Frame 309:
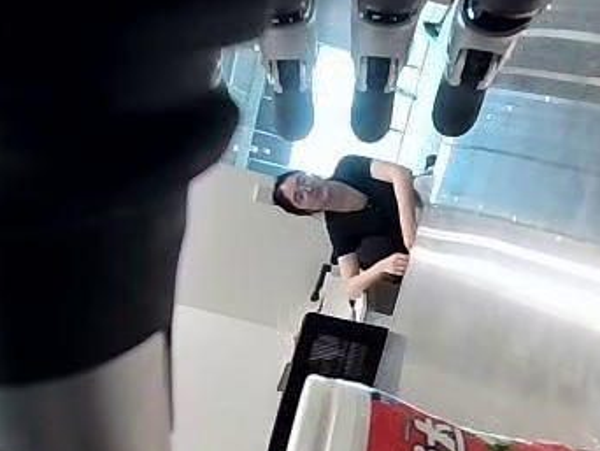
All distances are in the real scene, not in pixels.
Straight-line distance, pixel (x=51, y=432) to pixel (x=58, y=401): 0.5cm.
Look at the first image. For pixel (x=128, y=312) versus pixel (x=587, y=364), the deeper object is pixel (x=587, y=364).
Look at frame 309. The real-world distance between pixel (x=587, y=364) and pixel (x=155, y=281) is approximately 21.3cm.
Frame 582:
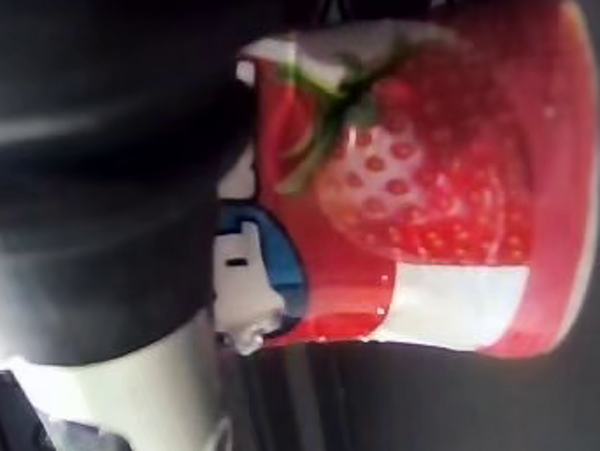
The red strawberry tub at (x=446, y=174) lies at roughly 8.5cm from the camera.
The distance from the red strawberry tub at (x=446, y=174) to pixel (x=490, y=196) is 0.8cm.
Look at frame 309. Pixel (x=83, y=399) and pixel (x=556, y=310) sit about 24.4cm from each other.
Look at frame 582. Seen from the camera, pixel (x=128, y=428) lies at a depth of 7.9cm.
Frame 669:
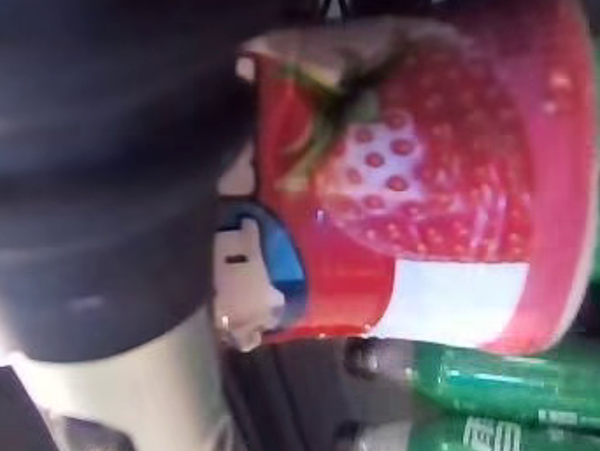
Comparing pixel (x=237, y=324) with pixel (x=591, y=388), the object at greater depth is pixel (x=591, y=388).
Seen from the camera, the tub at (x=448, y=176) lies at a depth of 11.3cm.
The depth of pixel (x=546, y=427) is 28.4cm.
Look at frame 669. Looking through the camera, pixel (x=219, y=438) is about 10.8cm away.
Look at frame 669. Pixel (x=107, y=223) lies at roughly 6.7cm from the camera.
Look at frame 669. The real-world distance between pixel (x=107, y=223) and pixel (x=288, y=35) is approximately 6.3cm.
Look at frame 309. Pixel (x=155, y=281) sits 6.5cm from the camera.
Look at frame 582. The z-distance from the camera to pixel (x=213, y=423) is 8.6cm.
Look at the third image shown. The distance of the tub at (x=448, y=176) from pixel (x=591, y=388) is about 21.9cm.
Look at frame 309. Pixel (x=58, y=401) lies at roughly 6.3cm from the camera.
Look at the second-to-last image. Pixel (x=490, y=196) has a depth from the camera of 8.5cm.
